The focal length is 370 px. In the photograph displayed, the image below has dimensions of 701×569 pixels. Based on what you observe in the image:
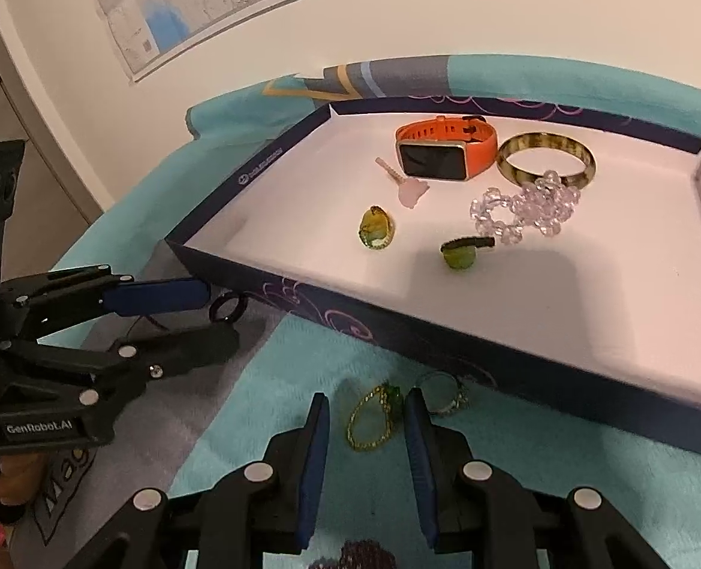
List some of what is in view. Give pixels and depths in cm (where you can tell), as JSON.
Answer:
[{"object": "clear bead bracelet", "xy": [527, 207]}, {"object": "black ring", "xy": [228, 309]}, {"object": "silver ring", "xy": [444, 393]}, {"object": "gold chain ring", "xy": [371, 417]}, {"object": "dark blue tray", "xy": [572, 371], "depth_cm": 8.6}, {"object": "bangle", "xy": [545, 159]}]

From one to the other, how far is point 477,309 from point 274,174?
0.604 feet

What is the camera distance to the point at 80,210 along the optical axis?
3.633 ft

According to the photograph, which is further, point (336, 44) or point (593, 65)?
point (336, 44)

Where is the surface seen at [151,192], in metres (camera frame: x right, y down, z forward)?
(-0.244, -0.117, 0.396)

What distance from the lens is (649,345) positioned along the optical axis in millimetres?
107

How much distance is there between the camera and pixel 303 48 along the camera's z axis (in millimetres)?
359

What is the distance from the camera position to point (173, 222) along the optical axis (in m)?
0.305

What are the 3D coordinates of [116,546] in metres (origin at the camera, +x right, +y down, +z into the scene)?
(-0.047, 0.050, 0.047)

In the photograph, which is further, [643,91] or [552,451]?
[643,91]

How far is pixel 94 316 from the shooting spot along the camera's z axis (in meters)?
0.166

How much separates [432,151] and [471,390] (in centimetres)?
13.9

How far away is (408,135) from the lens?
239 millimetres

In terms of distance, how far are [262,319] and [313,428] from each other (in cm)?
9.4

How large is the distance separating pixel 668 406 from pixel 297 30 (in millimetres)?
446

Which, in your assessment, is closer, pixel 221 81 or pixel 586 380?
pixel 586 380

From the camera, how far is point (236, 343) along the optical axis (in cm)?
15.5

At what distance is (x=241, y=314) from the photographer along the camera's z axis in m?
0.189
